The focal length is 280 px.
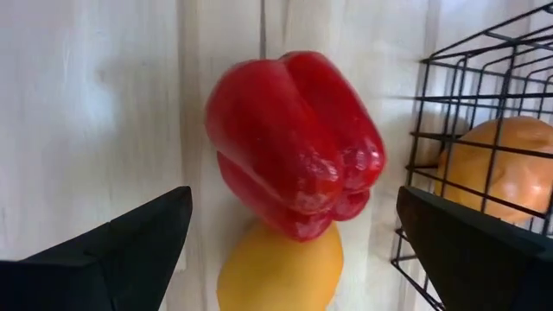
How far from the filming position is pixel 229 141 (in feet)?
0.35

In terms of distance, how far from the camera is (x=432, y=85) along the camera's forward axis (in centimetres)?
20.4

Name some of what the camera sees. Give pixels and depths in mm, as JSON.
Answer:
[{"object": "red pepper", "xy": [294, 142], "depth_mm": 93}, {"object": "yellow fruit", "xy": [280, 268], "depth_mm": 128}]

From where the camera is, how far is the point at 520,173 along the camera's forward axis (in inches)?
6.45

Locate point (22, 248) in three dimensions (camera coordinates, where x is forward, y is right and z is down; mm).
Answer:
(134, -122, 46)

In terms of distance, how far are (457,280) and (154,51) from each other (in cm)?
15.3

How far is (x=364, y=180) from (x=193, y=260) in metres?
0.12

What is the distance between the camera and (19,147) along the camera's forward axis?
0.416 feet

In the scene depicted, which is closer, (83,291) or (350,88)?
(83,291)

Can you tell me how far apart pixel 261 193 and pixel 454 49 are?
18.9 centimetres

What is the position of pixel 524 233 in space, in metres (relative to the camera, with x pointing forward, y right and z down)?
(0.069, 0.062, 0.020)

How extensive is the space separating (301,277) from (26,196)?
13.4cm

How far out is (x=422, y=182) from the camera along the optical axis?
21.5cm

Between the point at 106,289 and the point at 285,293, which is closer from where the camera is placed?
the point at 106,289

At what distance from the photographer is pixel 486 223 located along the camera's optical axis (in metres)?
0.07

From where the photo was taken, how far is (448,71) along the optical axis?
8.15 inches

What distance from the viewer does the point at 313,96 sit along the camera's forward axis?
4.11 inches

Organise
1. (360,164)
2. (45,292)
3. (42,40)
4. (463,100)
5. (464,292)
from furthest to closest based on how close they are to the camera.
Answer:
(463,100)
(42,40)
(360,164)
(464,292)
(45,292)
